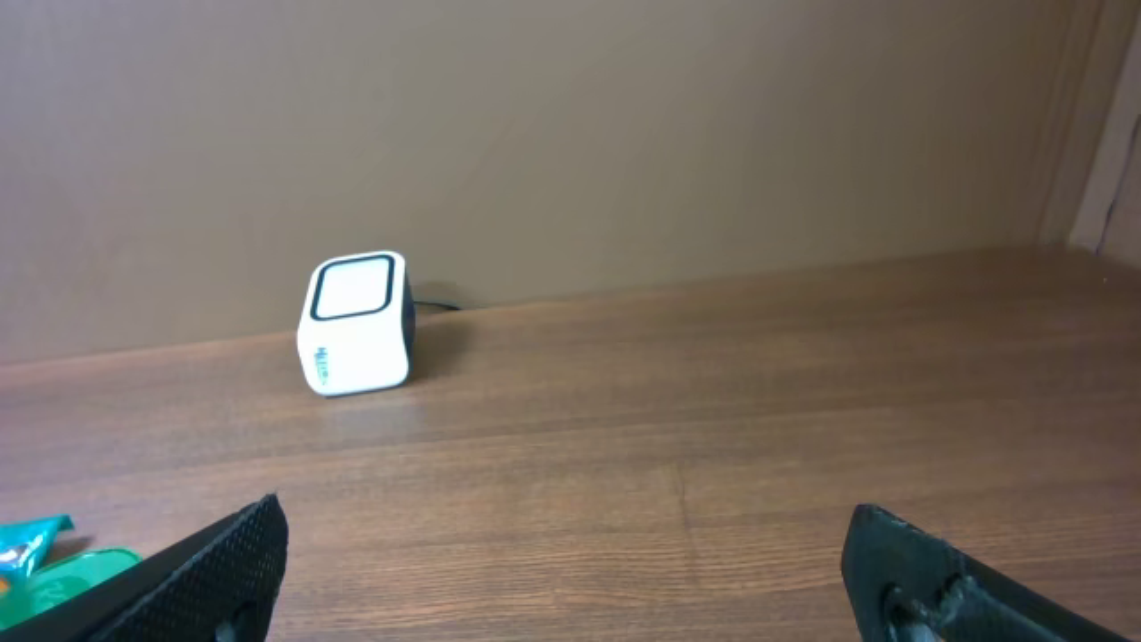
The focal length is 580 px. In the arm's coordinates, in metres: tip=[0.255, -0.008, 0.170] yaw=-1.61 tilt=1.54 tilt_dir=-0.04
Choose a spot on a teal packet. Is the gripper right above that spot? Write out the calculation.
Teal packet: pixel (29, 535)
Where the gripper would land: below the image
Offset right in the image ≈ -0.357 m
Offset up in the image ≈ 0.191 m
Image right, in the arm's axes = (cos(yaw), sin(yaw)) = (cos(-1.61), sin(-1.61)) = (-0.039, -0.999)
Image up, in the arm's axes = (-sin(yaw), cos(yaw)) = (0.999, -0.039)
Move = offset right × image right + offset up × image up = -0.357 × (-0.039, -0.999) + 0.191 × (0.999, -0.039) = (0.205, 0.349) m
Goal = tip + move = (0.255, -0.008) + (0.205, 0.349) = (0.460, 0.341) m
Distance to move = √(0.205² + 0.349²) = 0.405 m
Lined up (within 0.02 m)? 0.405 ≥ 0.02, so no
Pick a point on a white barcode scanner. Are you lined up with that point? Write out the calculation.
White barcode scanner: pixel (359, 314)
Where the gripper would land: below the image
Offset right in the image ≈ -0.192 m
Offset up in the image ≈ 0.375 m
Image right, in the arm's axes = (cos(yaw), sin(yaw)) = (cos(-1.61), sin(-1.61)) = (-0.039, -0.999)
Image up, in the arm's axes = (-sin(yaw), cos(yaw)) = (0.999, -0.039)
Move = offset right × image right + offset up × image up = -0.192 × (-0.039, -0.999) + 0.375 × (0.999, -0.039) = (0.382, 0.177) m
Goal = tip + move = (0.255, -0.008) + (0.382, 0.177) = (0.637, 0.169) m
Distance to move = √(0.382² + 0.177²) = 0.421 m
Lined up (within 0.02 m)? 0.421 ≥ 0.02, so no
